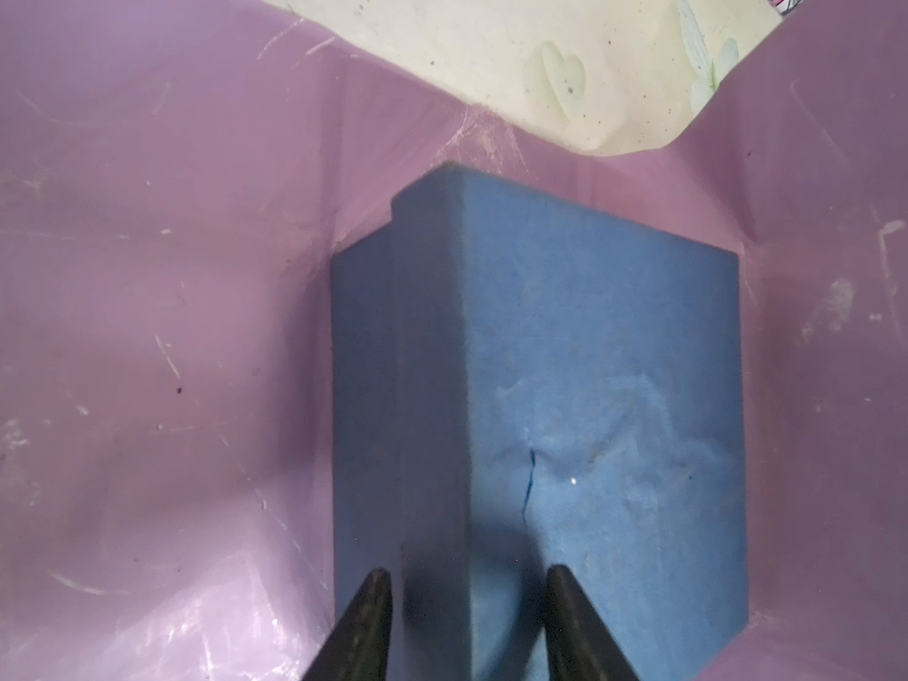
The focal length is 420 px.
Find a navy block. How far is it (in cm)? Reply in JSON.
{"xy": [539, 384], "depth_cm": 8.7}
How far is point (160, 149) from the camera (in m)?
0.11
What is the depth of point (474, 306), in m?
0.08
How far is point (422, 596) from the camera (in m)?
0.08
